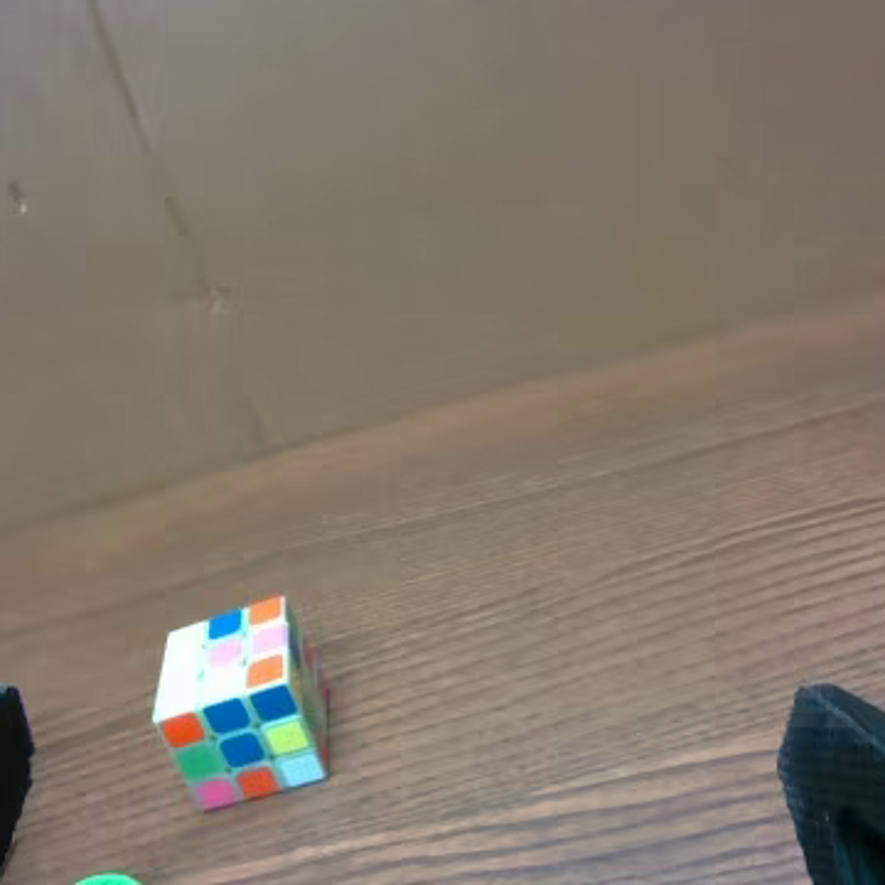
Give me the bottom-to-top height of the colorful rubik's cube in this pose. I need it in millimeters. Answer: 57
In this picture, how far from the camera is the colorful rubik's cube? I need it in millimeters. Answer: 310
